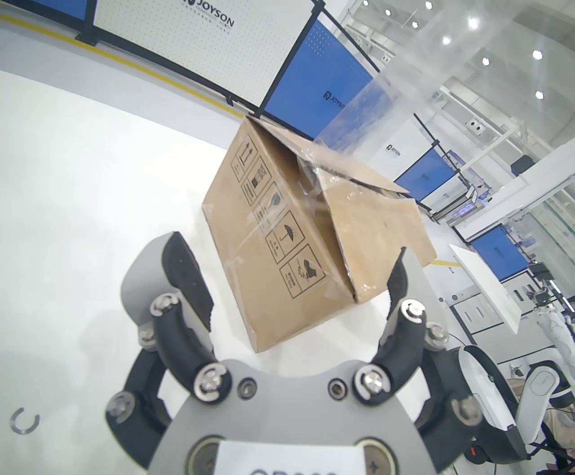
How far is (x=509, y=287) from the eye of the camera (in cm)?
208.4

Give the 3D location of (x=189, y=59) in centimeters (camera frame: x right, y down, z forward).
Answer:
(-90.0, -152.4, 175.4)

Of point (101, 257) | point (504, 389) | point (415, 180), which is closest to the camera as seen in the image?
point (101, 257)

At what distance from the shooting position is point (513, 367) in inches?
96.28

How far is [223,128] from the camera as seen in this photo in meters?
1.803

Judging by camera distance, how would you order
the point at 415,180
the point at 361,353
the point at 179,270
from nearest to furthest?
the point at 179,270
the point at 361,353
the point at 415,180

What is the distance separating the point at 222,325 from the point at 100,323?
0.118 meters

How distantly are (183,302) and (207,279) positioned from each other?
0.686 feet

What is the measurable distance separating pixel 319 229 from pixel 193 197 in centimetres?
24.4

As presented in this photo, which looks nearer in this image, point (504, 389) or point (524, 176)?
point (504, 389)

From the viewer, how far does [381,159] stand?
11.094 ft

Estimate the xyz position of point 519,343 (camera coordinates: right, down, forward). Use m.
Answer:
(2.299, 1.089, 1.979)

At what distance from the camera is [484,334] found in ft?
7.172

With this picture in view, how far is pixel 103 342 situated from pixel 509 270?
6795 millimetres

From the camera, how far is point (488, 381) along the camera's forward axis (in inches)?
49.85

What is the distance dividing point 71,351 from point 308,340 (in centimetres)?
26.3

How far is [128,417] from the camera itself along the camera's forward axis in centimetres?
6.2

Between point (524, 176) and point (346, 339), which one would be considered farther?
point (524, 176)

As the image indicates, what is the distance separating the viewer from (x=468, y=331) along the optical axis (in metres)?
2.289

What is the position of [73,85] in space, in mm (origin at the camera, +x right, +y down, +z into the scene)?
(-1226, -840, 1077)

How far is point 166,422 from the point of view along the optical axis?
69mm

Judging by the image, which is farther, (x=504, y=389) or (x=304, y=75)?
(x=304, y=75)

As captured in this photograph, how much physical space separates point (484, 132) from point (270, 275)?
21.248 feet
